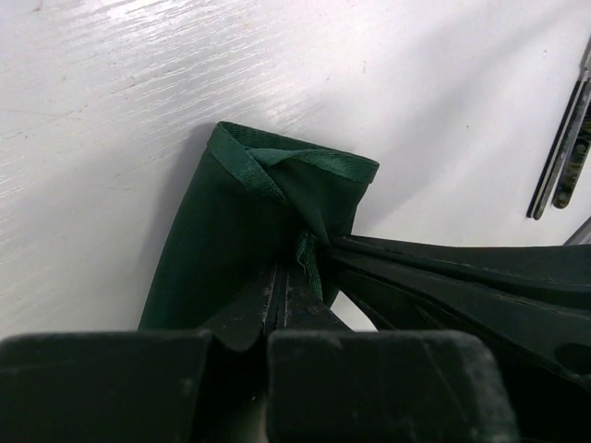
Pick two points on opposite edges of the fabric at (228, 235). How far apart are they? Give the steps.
True size ~ 5.4 cm
Endpoints: (175, 218), (316, 264)
Size in pixels = sqrt((316 - 175)**2 + (264 - 218)**2) = 148 px
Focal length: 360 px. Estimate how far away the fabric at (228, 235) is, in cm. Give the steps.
Distance = focal length * true size / size in pixels = 360 * 5.4 / 148 = 13.1 cm
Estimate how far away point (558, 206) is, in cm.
33.9
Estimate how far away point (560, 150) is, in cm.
29.8
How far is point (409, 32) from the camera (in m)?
0.17
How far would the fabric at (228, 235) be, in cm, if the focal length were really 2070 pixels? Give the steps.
Distance = focal length * true size / size in pixels = 2070 * 5.4 / 148 = 75.5 cm
